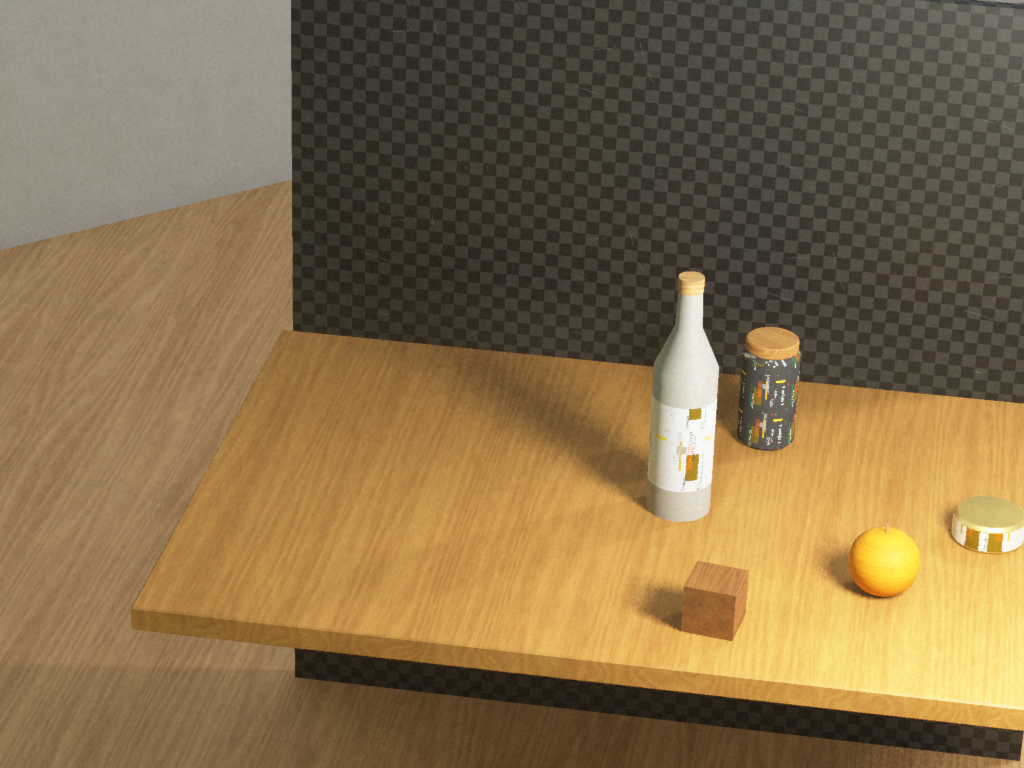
Distance of the jar at (768, 389) relative to the can at (988, 525)? Answer in m. No need to be exact. Just the number. Answer: 0.3
How far into the scene is the can at (988, 525), counting from the camera? Answer in m. No need to be exact. Just the number. Answer: 3.5
How far is the jar at (768, 389) from me, looking through this camera? Answer in m. No need to be exact. Just the number. Answer: 3.7
From the camera, how far is the spot at pixel (224, 119)? Answer in m. No need to be exact. Just the number. Answer: 5.8
Distance between the spot at pixel (224, 119) and the cube at (714, 600) please
Answer in m. No need to be exact. Just the number. Answer: 2.7
Camera-to-cube at (714, 600) range? Answer in m. No need to be exact. Just the number. Answer: 3.3
